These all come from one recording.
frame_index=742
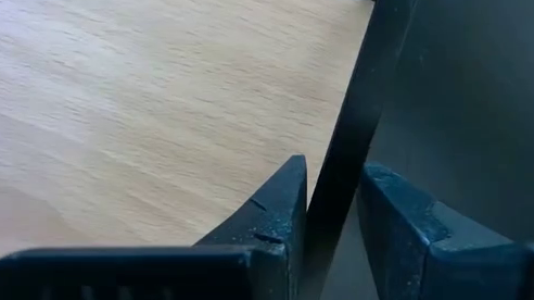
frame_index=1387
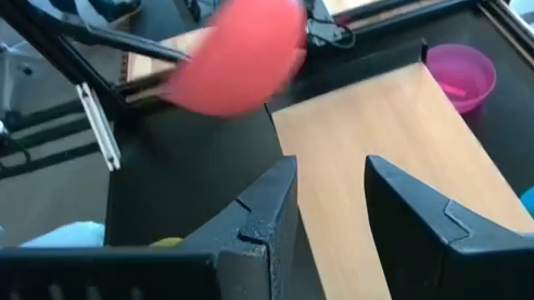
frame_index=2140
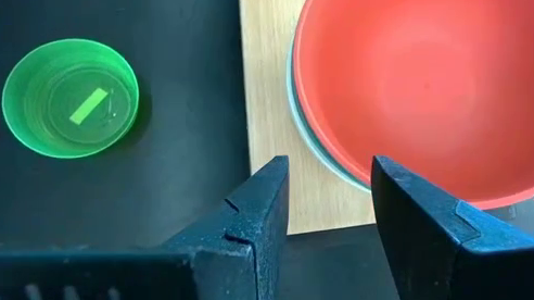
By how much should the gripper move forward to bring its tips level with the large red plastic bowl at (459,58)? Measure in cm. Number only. 12.4
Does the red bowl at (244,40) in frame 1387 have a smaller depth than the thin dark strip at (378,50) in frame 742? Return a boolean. false
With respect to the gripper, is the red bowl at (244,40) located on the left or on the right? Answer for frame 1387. left
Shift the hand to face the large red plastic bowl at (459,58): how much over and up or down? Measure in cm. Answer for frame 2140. right 8.5 and up 1.3
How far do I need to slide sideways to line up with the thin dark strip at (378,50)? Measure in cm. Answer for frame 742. right 0.8
